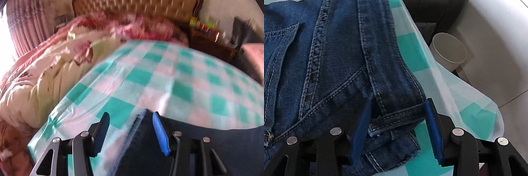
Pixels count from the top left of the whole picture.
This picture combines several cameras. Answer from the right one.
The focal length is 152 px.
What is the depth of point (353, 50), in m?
0.133
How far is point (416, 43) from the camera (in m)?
0.175
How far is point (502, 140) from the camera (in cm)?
6.3
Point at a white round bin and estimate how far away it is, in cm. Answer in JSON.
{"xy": [448, 50], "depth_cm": 83.1}
